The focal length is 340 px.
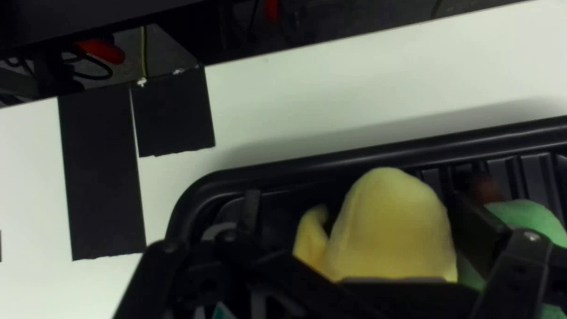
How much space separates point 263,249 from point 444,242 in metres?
0.07

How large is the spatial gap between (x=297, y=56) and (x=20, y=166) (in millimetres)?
196

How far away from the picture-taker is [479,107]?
0.648ft

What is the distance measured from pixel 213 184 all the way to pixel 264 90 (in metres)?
0.07

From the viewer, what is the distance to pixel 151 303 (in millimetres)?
86

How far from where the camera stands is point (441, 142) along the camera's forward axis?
177 millimetres

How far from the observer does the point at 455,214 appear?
148 millimetres

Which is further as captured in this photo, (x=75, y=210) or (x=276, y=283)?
(x=75, y=210)

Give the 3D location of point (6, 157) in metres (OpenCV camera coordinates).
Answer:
(-0.185, -0.001, 0.230)

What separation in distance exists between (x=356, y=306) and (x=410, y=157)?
12.0 cm

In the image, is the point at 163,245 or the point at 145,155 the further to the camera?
the point at 145,155

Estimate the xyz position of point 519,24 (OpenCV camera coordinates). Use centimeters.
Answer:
(13.7, -7.8, 19.7)

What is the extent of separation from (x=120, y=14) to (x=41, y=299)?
19.9 centimetres

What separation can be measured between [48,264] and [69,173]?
0.06 meters

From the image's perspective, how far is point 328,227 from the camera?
18.2cm

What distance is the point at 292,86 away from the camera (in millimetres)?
211

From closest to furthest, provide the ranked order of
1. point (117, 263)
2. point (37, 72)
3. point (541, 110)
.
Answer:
point (541, 110) < point (117, 263) < point (37, 72)

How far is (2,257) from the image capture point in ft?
0.74

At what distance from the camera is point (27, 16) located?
25.4cm

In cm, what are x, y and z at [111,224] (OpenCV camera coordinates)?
(-11.0, 4.1, 21.9)

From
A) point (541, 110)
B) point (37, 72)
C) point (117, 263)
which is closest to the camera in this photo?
point (541, 110)

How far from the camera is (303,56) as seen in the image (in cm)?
21.1

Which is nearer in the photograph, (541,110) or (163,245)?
(163,245)
